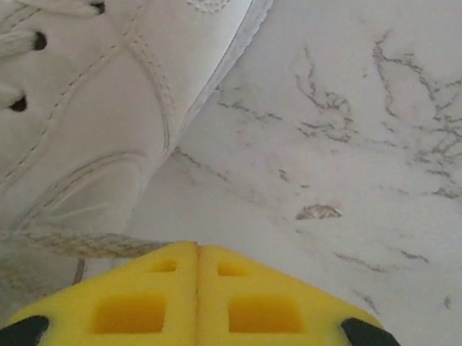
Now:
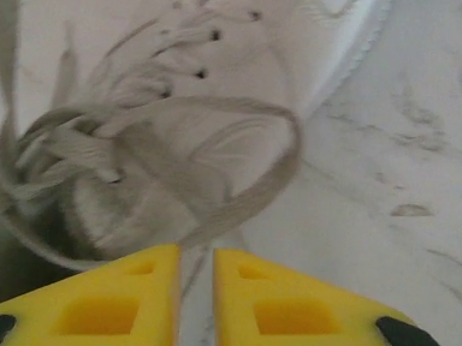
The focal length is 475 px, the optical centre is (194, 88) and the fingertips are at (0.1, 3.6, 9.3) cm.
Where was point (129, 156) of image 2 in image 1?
out of view
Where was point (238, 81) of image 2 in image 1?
[79, 104]
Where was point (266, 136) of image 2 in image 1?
[130, 170]
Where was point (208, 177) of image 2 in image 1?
[44, 259]
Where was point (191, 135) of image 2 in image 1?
[9, 199]
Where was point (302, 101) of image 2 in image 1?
[179, 112]
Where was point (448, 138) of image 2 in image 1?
[358, 126]
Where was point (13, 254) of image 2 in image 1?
out of view
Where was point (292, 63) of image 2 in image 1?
[160, 65]
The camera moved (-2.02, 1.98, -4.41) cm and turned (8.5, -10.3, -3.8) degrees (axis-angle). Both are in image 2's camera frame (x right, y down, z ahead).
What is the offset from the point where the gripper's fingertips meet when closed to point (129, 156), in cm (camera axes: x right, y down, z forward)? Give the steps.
Match in image 1: out of view, so can't triangulate
Depth: about 12.5 cm
Right of the camera = (x - centre x) * depth / focal length = (129 - 194) * 12.5 / 475 = -1.7 cm
Down from the camera = (y - centre y) * depth / focal length = (156 - 88) * 12.5 / 475 = 1.8 cm
From the fingertips = (right, down, depth) - fingertips = (-1.7, 1.8, 12.5) - (0.1, 3.6, 9.3) = (-1.8, -1.8, 3.2) cm
Would the fingertips close on that exact spot? no
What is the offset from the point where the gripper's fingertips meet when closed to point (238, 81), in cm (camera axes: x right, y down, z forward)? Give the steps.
Match in image 1: (79, 104)
Lens distortion: small
Corrected for the turn = (79, 104) rotated by (-8.5, 10.3, 3.8) degrees = (162, 169)
Parallax in y = 169 - 81 = 88 px
Pixels from centre = 169 - 88 = 81 px
Depth = (focal length * move down - pixels from centre * move ahead) / parallax = (475 * 1.98 - 81 * (-4.41)) / 88 = (940.5 - (-357.21)) / 88 = 1297.71 / 88 = 14.7 cm
Right of the camera = (x - centre x) * depth / focal length = (238 - 194) * 14.7 / 475 = 1.4 cm
Down from the camera = (y - centre y) * depth / focal length = (81 - 88) * 14.7 / 475 = -0.2 cm
From the fingertips = (right, down, depth) - fingertips = (1.4, -0.2, 14.7) - (0.1, 3.6, 9.3) = (1.3, -3.8, 5.4) cm
Would the fingertips close on that exact spot? no
